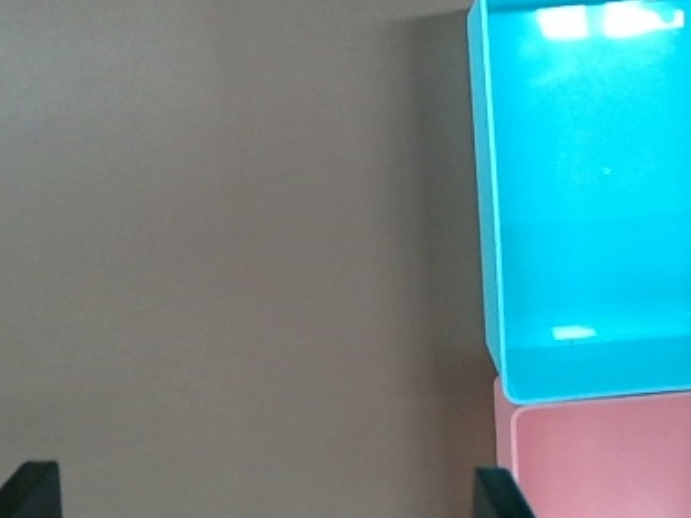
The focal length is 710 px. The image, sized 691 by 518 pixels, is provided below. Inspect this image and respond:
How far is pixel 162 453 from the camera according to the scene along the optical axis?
64.3cm

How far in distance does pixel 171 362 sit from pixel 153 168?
174 millimetres

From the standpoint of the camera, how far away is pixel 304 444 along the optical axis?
643 mm

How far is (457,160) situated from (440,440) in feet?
0.824

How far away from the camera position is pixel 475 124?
595 mm

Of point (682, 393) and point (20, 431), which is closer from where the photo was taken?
point (682, 393)

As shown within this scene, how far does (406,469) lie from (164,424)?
223 millimetres

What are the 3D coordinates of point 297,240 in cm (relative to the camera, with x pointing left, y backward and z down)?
(4.2, -61.3, -1.6)

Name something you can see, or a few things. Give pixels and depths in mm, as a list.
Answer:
- pink bin (670, 506): 657 mm
- blue bin (651, 169): 610 mm

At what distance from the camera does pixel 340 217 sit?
610 mm

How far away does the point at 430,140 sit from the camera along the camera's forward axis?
601mm

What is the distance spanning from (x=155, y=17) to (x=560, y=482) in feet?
1.786

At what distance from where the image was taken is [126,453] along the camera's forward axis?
642 millimetres

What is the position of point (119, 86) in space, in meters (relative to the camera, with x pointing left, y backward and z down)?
(0.194, -0.588, -0.148)

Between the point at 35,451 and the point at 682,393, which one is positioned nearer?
the point at 682,393

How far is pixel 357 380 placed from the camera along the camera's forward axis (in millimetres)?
635

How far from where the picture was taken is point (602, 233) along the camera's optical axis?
2.031 ft

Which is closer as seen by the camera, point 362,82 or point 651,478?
point 362,82
